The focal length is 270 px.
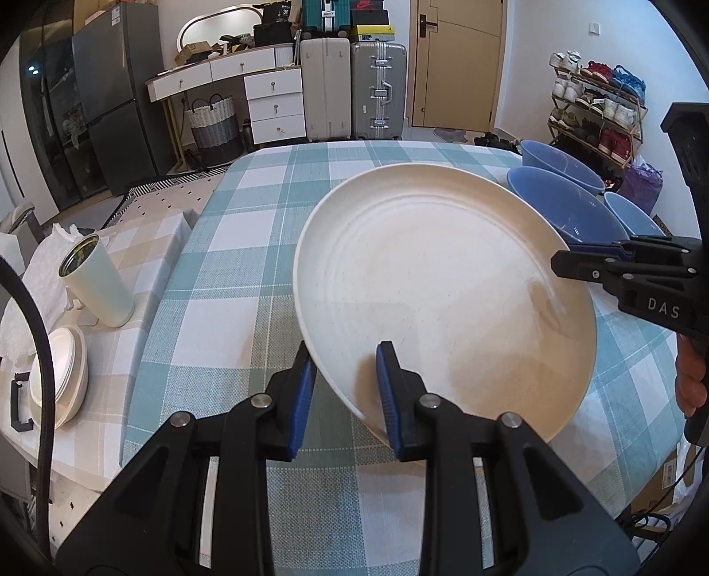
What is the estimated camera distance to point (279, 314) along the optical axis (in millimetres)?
280

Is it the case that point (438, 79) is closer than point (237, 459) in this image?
No

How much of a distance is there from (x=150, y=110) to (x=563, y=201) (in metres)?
2.591

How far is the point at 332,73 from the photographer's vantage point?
156.1cm

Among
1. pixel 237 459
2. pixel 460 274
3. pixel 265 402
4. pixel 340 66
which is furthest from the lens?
pixel 340 66

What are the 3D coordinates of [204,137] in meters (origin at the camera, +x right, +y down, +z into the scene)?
(-1.190, -1.181, 1.799)

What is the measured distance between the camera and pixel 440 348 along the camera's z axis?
15.0cm

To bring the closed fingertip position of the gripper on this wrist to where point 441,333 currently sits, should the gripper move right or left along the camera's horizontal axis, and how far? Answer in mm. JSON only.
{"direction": "right", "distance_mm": 57}

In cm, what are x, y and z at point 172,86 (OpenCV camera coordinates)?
(-133.4, -146.0, 132.9)

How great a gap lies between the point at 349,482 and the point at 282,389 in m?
0.149

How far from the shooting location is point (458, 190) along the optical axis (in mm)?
190

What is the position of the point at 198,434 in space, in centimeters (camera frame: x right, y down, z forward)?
(-4.4, 4.5, 6.1)

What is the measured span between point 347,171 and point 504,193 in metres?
0.381

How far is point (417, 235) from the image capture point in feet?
0.582

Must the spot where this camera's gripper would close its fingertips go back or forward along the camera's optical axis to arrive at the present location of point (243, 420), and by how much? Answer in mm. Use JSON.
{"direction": "back", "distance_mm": 66}

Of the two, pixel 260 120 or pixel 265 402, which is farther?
pixel 260 120

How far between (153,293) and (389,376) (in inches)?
21.17

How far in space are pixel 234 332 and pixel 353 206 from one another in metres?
0.185

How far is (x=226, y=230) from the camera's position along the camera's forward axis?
1.257 feet

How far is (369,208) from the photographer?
175mm

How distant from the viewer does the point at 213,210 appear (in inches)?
16.76

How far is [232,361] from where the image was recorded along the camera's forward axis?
0.788 ft

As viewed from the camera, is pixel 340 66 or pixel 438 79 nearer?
pixel 340 66

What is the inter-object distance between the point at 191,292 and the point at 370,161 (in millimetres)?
441

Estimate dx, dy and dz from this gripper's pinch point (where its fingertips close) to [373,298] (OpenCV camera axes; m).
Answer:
(0.015, -0.024, 0.022)

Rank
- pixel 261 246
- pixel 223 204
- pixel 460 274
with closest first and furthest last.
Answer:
pixel 460 274 < pixel 261 246 < pixel 223 204

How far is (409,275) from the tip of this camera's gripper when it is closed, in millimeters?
63
